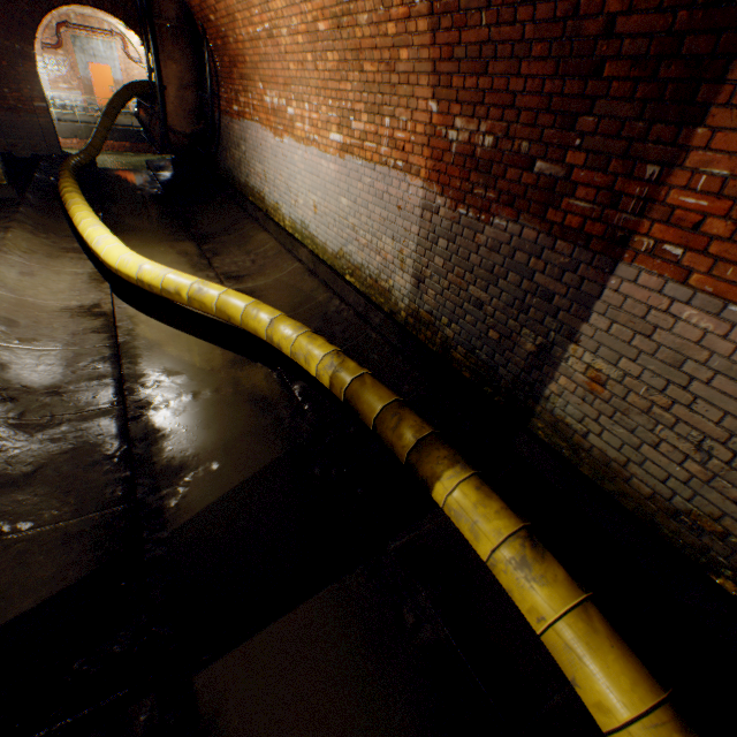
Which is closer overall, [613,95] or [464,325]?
[613,95]

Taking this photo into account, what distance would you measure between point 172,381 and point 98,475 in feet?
4.79

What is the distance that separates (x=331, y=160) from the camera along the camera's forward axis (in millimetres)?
5262

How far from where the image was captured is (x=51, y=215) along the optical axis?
25.2 feet

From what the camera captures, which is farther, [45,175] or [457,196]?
[45,175]

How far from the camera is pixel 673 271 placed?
2174mm

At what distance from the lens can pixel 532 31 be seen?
2400mm

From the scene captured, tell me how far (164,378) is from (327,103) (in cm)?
416

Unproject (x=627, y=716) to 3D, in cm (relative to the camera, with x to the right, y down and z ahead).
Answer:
(127, 171, 180)

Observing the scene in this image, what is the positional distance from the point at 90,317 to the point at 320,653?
5.02 m

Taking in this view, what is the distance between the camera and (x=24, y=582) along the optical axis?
235 cm

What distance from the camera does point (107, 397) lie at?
12.5ft

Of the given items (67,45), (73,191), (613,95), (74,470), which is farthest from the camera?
(67,45)

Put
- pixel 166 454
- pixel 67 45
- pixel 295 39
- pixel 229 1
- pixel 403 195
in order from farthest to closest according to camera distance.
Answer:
pixel 67 45, pixel 229 1, pixel 295 39, pixel 403 195, pixel 166 454

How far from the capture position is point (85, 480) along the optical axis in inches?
119

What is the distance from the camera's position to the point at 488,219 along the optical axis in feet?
10.5

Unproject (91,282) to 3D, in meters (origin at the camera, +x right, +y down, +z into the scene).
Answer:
(-4.35, -1.35, 5.79)

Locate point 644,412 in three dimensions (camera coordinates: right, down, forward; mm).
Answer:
(1862, 299, 2488)

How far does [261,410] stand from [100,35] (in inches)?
1100

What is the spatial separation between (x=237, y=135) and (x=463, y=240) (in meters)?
7.80

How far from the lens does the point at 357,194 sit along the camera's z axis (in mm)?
4875

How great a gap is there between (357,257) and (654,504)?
4267 mm

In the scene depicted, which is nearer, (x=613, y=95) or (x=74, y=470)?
(x=613, y=95)
